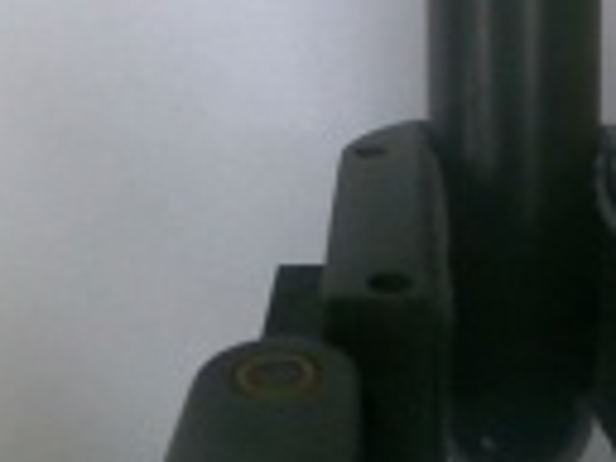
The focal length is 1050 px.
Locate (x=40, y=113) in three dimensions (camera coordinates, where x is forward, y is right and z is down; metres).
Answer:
(0.145, -0.035, -0.016)

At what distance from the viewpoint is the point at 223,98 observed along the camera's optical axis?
141 mm

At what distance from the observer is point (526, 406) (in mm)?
90

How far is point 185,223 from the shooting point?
0.463 feet

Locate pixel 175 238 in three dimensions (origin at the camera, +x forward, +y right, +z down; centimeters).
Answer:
(14.1, -1.7, 0.1)

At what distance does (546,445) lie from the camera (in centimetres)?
9.2

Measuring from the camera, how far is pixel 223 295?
0.14 metres

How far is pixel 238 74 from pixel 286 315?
0.06m

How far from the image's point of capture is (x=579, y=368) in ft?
0.29

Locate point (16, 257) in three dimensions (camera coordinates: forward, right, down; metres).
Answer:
(0.144, -0.038, 0.003)

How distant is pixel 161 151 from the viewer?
0.14 metres

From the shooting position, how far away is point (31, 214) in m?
0.14

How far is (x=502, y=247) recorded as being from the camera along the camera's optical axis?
0.287 ft

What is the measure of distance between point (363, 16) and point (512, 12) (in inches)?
2.41

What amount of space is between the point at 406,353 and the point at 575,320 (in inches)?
0.89
